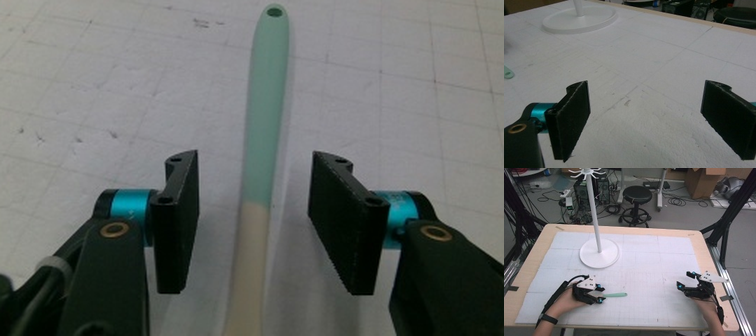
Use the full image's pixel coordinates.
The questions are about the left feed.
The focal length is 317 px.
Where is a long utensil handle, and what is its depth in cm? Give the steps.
Location: (265, 118)
Edges: (243, 169), (275, 172)
Span in pixels = √((275 - 243)² + (172 - 169)²) = 32 px
Physical span ≈ 1.2 cm
Distance from the camera = focal length × physical span / span in pixels = 317 × 1.2 / 32 = 11.9 cm
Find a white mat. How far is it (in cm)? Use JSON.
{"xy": [48, 81], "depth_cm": 14.0}
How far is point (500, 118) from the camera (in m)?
0.13
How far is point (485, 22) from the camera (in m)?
0.16
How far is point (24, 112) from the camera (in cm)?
13.2
